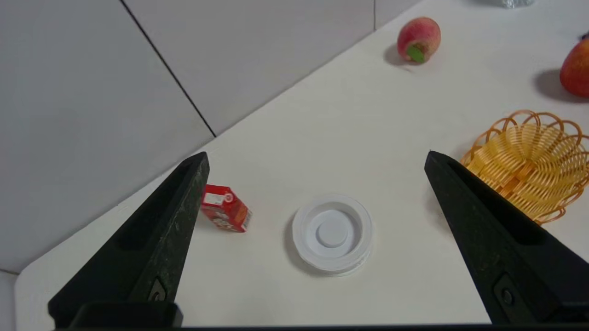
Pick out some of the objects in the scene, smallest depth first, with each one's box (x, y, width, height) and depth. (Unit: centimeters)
1. yellow wicker basket: [461, 110, 128, 114]; 37.0 cm
2. red small box: [201, 184, 51, 49]; 37.6 cm
3. white round container: [292, 194, 81, 83]; 39.4 cm
4. red apple: [397, 17, 44, 46]; 50.6 cm

